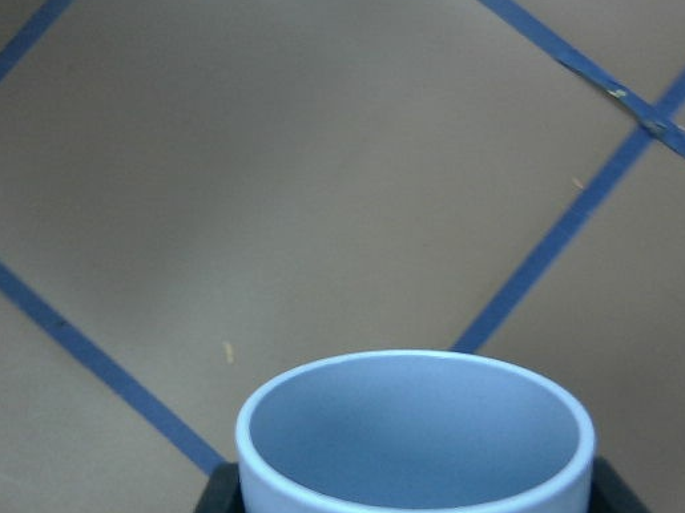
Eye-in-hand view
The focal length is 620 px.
Need depth of the point at (144, 415) from the camera. (in centimeters) Use a full sentence.
Answer:
The camera sees the point at (144, 415) at a depth of 27.0 cm.
What's the depth of the point at (390, 43) in this frame (centimeters)? Use a full sentence.
Answer:
By my estimate, the point at (390, 43) is 27.9 cm from the camera.
For the log: distance between the point at (310, 136) and the point at (474, 413) (centimeters)? Use a full sentence.
Answer:
The point at (310, 136) and the point at (474, 413) sit about 15.8 cm from each other.
what is distance of the point at (684, 493) to the camera
(in centimeters) Use a full sentence.
Answer:
In camera coordinates, the point at (684, 493) has a depth of 25.5 cm.
depth of the point at (486, 198)
(in centimeters) Use a full sentence.
Answer:
The image puts the point at (486, 198) at a depth of 27.1 cm.
What's the depth to the point at (310, 136) (centimeters)? Use a full sentence.
Answer:
The point at (310, 136) appears at a camera distance of 27.7 cm.
